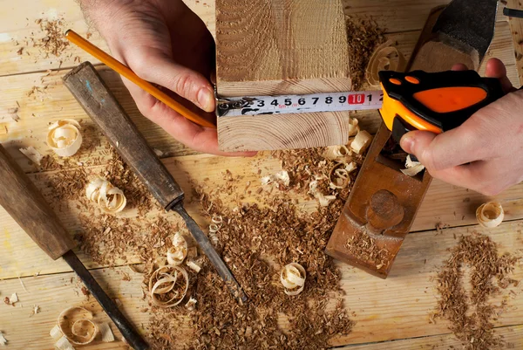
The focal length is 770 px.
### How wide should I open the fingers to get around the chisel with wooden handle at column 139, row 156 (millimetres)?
I'd say 24 millimetres.

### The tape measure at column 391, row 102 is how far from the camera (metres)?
0.547 metres from the camera.

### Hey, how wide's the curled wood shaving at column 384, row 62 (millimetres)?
27 millimetres

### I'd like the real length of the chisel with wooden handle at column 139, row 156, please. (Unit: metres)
Around 0.253 metres, longest side.

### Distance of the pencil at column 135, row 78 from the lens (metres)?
It's roughly 0.579 metres from the lens.

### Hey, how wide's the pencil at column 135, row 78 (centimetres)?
About 0.6 centimetres across.

